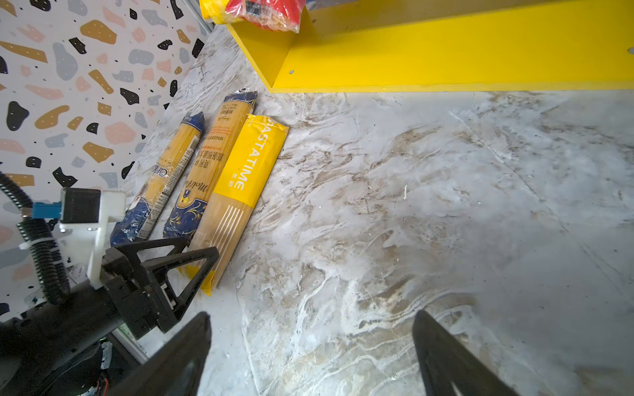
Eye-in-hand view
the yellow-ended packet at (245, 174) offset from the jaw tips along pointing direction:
10 in
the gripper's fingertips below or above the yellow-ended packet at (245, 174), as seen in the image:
Below
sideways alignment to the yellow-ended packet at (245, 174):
Left by 4 in
